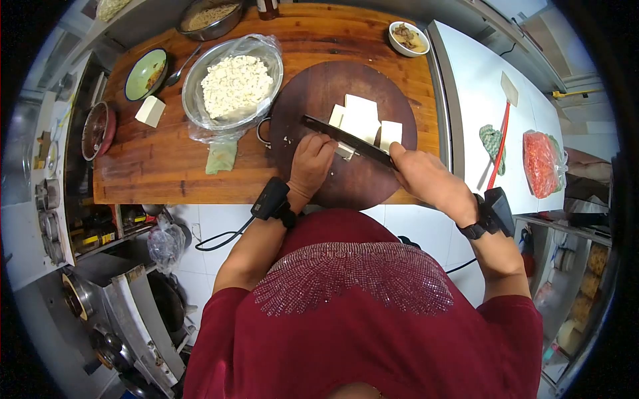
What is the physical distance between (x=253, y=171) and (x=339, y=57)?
372mm

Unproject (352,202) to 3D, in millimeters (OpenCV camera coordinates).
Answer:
(86, -5, 434)

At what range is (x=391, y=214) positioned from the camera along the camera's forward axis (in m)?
1.23

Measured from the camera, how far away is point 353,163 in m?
0.42

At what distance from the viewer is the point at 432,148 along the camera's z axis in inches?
18.42

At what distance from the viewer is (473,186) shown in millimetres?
397

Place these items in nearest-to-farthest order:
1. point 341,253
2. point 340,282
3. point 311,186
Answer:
point 340,282, point 341,253, point 311,186

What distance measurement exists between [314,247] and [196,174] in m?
0.40

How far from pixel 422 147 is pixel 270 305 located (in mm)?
505

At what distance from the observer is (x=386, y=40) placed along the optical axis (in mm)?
423

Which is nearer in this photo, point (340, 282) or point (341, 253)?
point (340, 282)

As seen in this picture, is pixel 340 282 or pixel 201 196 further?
pixel 201 196

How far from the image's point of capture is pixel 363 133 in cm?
39.3

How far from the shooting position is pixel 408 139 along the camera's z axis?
1.383 ft

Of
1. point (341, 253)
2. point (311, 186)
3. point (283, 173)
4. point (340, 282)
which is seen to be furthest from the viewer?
point (283, 173)

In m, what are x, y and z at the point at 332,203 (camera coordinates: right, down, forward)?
(0.042, -0.002, 0.431)

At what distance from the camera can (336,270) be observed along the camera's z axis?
0.619 feet

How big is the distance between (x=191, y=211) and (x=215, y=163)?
100.5cm

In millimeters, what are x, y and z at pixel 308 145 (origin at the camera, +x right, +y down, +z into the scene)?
(-7, -101, 342)

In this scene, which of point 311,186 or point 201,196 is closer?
point 311,186

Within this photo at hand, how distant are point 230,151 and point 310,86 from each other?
232 mm

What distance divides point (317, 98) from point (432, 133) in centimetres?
31.7

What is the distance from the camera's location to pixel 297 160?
1.180 ft
